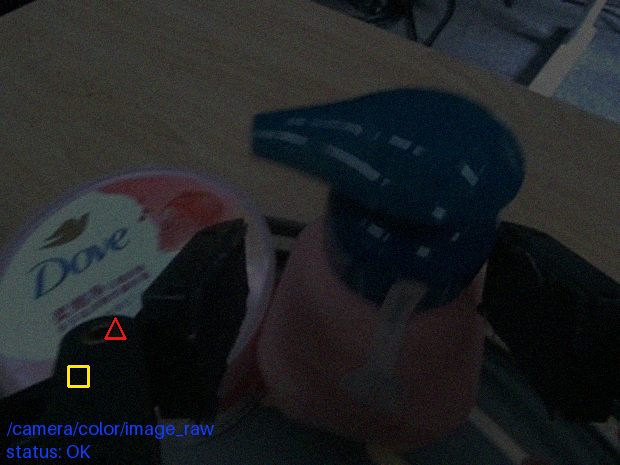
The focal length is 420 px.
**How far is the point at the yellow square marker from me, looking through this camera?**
approx. 58 millimeters

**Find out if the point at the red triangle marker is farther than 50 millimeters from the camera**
yep

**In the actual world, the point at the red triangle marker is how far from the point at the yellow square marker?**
approx. 11 millimeters

